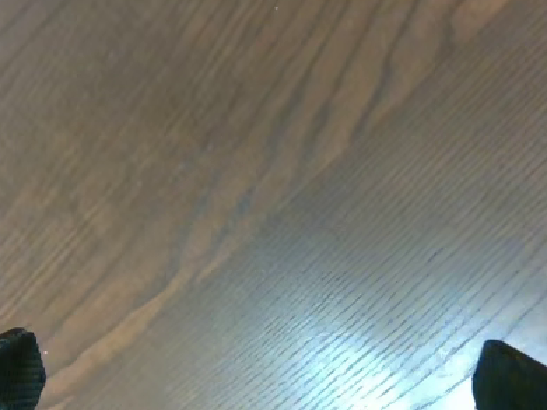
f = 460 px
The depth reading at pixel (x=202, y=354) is 320 millimeters.
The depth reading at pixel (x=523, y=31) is 260 millimeters.
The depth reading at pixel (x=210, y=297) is 312 millimeters.
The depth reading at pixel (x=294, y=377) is 314 millimeters.
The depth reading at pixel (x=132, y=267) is 316 millimeters.
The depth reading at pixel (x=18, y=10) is 295 millimeters.
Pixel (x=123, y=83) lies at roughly 295 millimeters from the camera.
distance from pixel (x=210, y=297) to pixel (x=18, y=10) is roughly 233 millimeters
